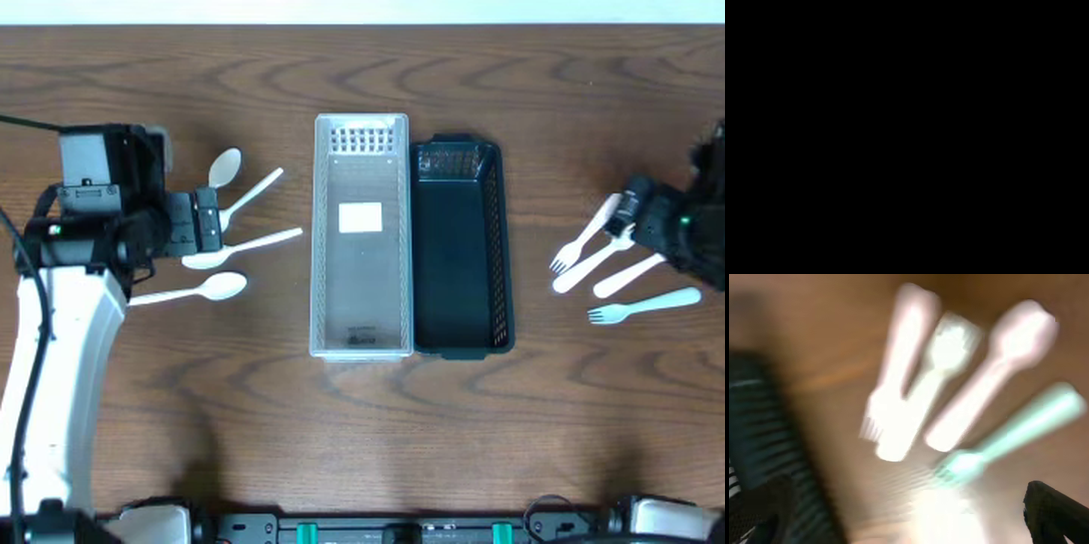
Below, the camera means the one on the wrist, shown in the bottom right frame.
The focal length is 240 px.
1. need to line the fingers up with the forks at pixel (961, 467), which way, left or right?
Right.
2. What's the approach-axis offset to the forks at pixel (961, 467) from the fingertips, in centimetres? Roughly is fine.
13 centimetres.
